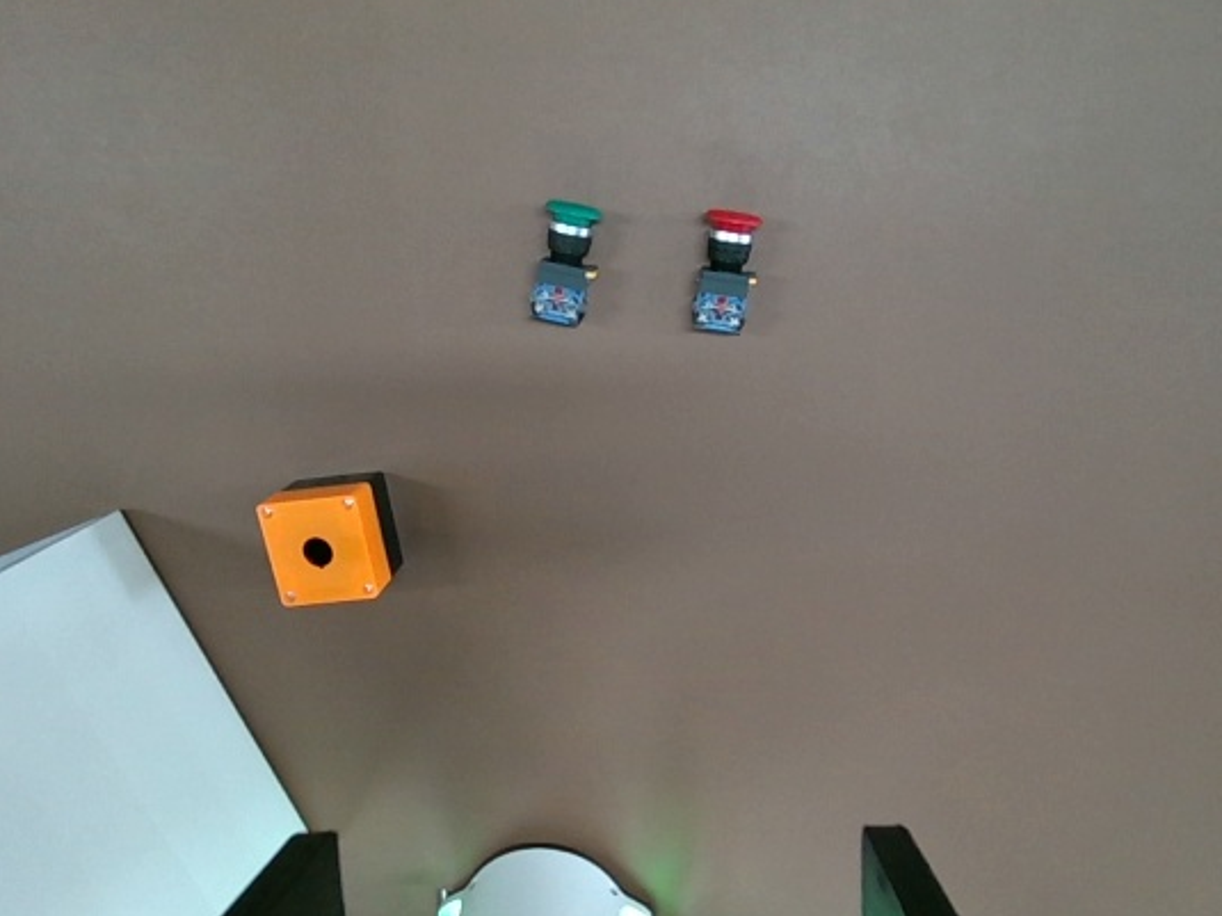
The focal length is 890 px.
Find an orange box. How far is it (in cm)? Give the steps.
Pixel: (327, 528)
Edges: (267, 554), (393, 528)
Size in pixels = sqrt((393 - 267)^2 + (554 - 528)^2) = 129 px
Actual size ≈ 8.8 cm
Distance from the camera = focal length * actual size / size in pixels = 890 * 8.8 / 129 = 60.7 cm
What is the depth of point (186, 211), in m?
0.61
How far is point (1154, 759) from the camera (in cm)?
72.7
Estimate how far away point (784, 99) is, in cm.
57.5
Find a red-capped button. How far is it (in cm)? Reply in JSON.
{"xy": [725, 220], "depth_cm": 58.1}
